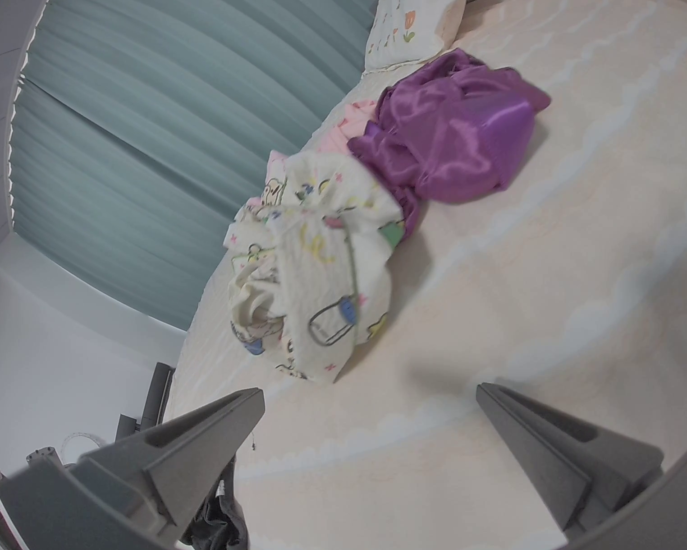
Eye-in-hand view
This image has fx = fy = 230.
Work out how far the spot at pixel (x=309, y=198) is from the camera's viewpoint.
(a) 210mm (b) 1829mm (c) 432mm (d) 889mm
(a) 210mm
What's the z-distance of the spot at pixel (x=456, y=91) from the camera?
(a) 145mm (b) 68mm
(a) 145mm
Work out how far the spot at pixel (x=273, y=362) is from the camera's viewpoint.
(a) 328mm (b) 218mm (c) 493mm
(b) 218mm
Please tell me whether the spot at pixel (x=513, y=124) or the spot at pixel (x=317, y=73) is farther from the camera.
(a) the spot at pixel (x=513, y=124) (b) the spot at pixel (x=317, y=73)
(b) the spot at pixel (x=317, y=73)
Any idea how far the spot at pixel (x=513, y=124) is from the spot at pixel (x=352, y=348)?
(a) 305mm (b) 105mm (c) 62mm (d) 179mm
(d) 179mm
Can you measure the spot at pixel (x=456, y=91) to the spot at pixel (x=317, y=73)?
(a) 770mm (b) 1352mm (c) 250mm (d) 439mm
(b) 1352mm
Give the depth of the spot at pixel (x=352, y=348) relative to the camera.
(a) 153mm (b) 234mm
(a) 153mm
